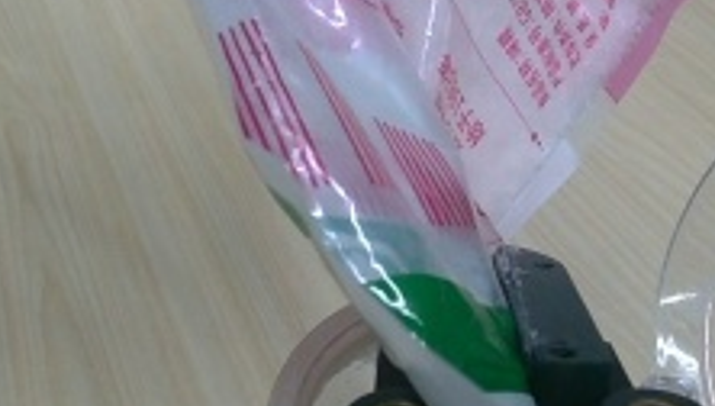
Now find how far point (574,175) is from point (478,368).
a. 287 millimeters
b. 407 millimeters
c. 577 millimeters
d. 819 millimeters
a. 287 millimeters
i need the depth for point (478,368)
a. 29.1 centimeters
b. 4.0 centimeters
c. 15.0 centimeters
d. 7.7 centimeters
d. 7.7 centimeters
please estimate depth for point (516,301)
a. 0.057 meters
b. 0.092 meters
b. 0.092 meters
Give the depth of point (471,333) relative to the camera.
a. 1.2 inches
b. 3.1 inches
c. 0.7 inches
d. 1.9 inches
b. 3.1 inches
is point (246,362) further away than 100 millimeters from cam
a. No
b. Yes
b. Yes
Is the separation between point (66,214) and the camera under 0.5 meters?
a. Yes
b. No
a. Yes
